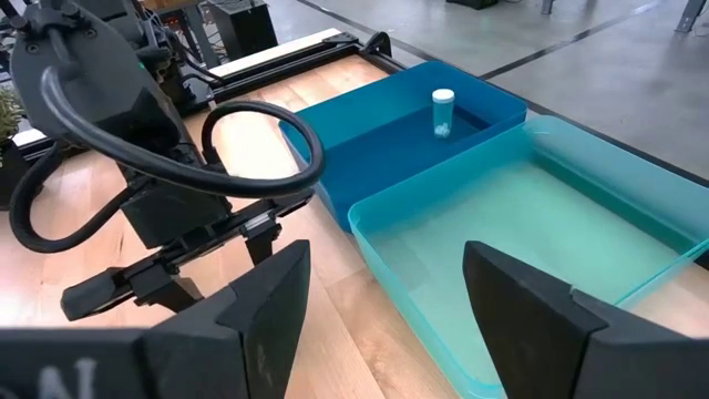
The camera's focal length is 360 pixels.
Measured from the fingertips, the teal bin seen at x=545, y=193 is 34.5 cm away.
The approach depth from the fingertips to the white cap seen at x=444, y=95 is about 37.7 cm.
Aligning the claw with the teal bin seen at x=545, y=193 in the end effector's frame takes 20.0 cm right and 7.7 cm down.
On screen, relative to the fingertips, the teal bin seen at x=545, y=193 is higher.
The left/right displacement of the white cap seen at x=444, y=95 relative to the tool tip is 10.6 cm right.
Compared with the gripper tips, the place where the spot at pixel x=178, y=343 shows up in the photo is lower.
